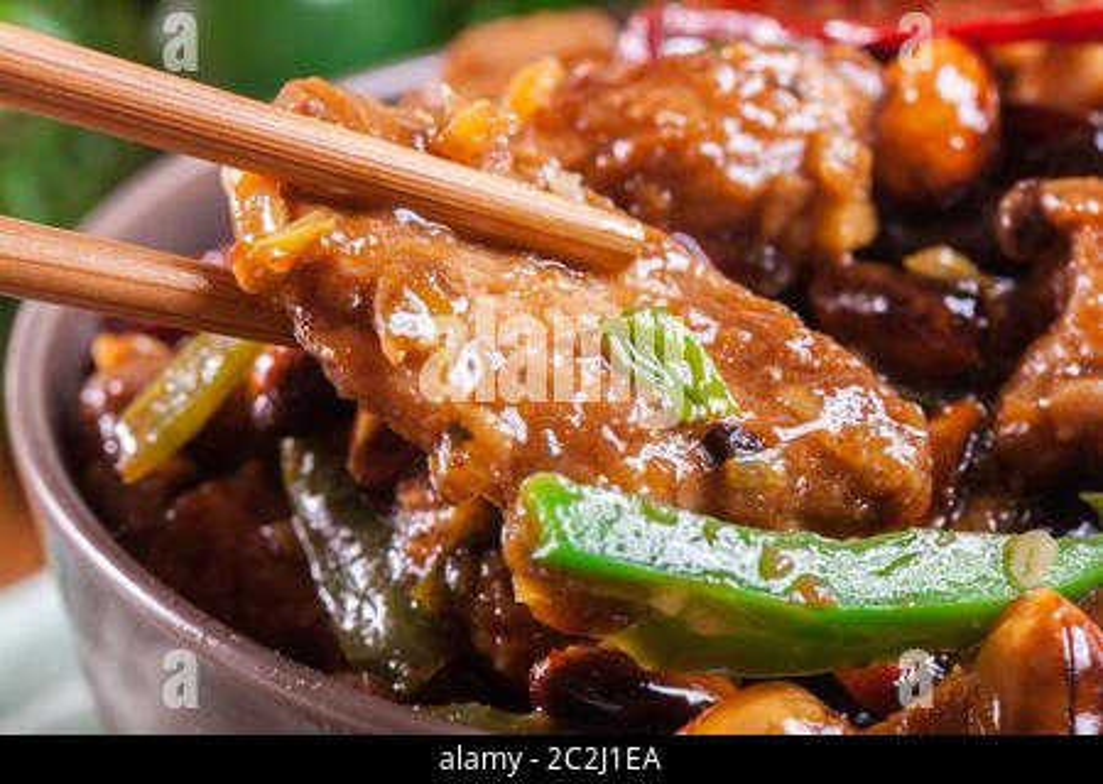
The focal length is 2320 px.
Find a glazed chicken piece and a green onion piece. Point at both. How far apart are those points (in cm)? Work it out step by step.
Glazed chicken piece: at (555, 307), depth ≈ 19.7 cm
Green onion piece: at (670, 363), depth ≈ 19.6 cm
Gap across the image ≈ 1.1 cm
Depth gap = 19.7 - 19.6 = 0.1 cm
Total distance = sqrt(gap across the image^2 + depth gap^2) = sqrt(1.1^2 + 0.1^2) = 1.1 cm
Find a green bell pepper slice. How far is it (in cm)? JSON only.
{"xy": [361, 572], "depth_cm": 22.3}
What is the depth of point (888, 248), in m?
0.239
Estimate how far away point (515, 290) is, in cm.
19.6
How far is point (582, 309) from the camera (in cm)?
19.8
